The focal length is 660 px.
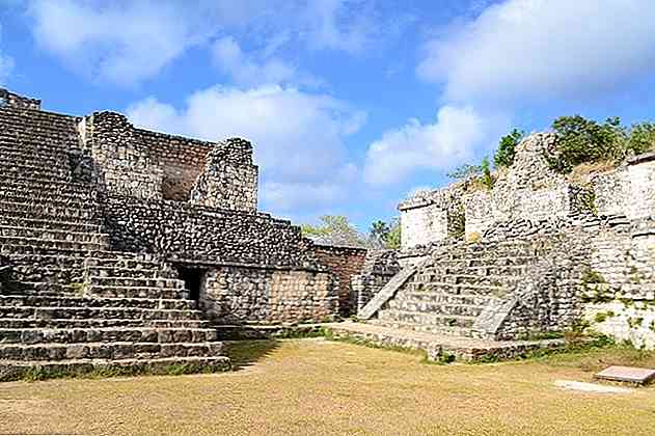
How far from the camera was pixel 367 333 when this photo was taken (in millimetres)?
11977

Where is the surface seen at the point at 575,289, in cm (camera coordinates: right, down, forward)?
(440, 126, 1171)

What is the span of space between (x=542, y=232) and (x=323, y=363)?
6.97m

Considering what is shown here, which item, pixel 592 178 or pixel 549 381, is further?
pixel 592 178

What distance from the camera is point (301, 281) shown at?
14.8 metres

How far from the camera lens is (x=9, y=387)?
673cm

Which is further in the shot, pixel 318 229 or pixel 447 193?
pixel 318 229

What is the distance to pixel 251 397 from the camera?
6.57m

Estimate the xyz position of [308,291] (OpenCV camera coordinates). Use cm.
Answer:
(-42, 164, 1484)

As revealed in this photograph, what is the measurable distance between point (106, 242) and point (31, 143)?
17.9 feet

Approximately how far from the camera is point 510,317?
10898mm

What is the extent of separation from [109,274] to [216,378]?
2.84 meters

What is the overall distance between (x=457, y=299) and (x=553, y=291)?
6.17 ft

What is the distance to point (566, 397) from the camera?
708 cm

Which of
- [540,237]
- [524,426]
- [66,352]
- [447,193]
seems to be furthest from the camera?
[447,193]

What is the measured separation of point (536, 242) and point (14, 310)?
33.2 feet

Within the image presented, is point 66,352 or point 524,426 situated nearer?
point 524,426

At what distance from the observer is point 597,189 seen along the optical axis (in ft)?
60.5

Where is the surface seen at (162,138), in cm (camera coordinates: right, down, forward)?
(-508, -244, 2033)

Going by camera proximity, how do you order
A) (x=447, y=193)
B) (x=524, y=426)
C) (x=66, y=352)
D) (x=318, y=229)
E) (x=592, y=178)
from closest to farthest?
(x=524, y=426), (x=66, y=352), (x=592, y=178), (x=447, y=193), (x=318, y=229)

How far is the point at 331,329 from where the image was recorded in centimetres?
1316

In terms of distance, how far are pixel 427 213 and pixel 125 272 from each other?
45.1 ft

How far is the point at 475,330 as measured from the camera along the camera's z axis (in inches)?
429
